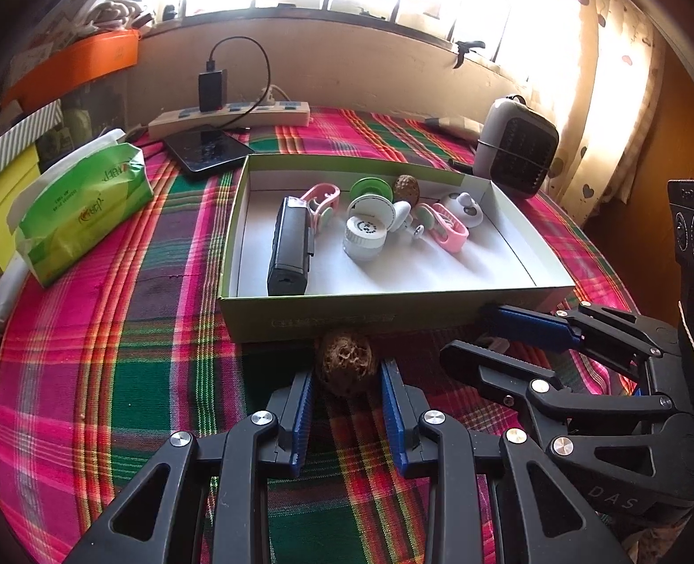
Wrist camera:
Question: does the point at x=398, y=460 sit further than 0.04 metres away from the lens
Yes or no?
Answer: yes

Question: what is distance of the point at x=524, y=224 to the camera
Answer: approximately 21.1 centimetres

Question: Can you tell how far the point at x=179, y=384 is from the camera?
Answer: approximately 10.7 centimetres

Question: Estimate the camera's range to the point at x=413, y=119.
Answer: approximately 54.1 centimetres

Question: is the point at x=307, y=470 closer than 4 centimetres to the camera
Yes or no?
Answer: no

